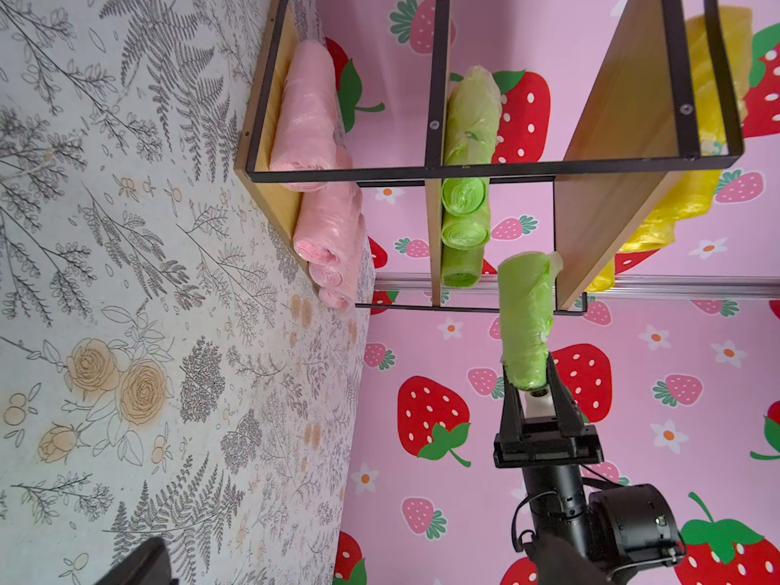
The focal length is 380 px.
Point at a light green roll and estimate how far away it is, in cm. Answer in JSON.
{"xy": [526, 297], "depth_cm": 34.5}
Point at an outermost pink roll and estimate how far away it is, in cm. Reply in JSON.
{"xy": [304, 149], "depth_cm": 34.8}
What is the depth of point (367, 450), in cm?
81.8
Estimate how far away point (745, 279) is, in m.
0.825
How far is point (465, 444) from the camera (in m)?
0.791
